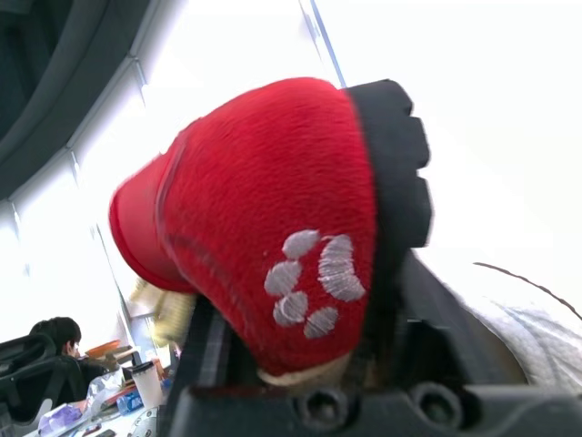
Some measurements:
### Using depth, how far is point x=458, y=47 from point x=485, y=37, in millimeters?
58 mm

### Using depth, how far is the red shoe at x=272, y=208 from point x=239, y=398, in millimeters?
28 mm

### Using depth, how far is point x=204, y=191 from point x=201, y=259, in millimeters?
11 mm

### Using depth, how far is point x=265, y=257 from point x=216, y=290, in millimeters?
9 mm

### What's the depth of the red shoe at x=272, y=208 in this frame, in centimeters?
5.8 cm

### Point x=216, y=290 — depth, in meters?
0.056 m

